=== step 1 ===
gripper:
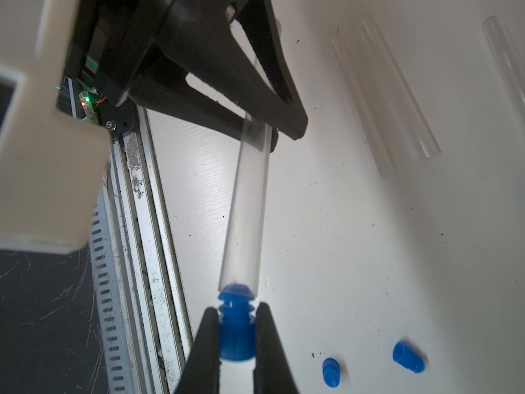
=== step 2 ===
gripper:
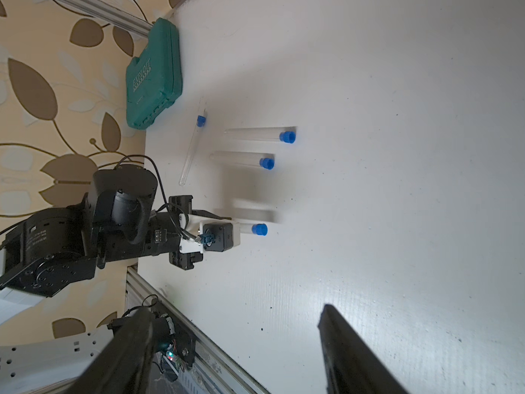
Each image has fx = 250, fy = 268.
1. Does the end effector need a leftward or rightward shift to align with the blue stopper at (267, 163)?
Right.
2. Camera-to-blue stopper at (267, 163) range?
Approx. 38.1 centimetres.
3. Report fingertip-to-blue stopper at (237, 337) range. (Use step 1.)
Approx. 1.2 centimetres.
